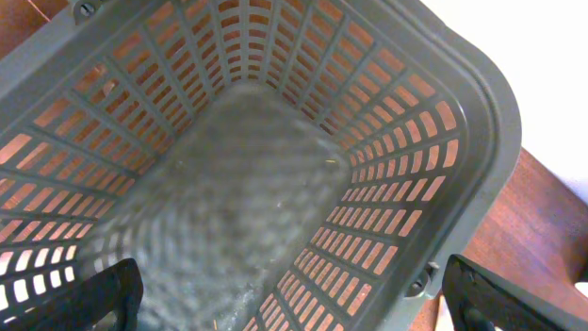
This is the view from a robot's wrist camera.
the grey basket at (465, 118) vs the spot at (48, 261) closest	the grey basket at (465, 118)
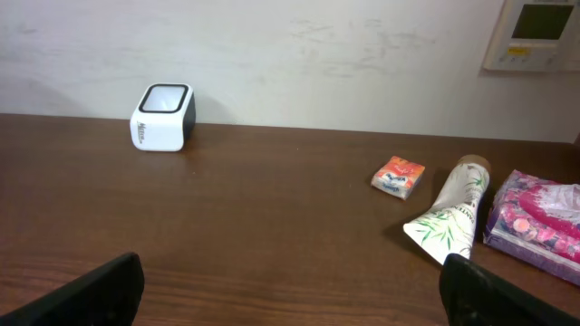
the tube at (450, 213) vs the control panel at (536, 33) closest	the tube
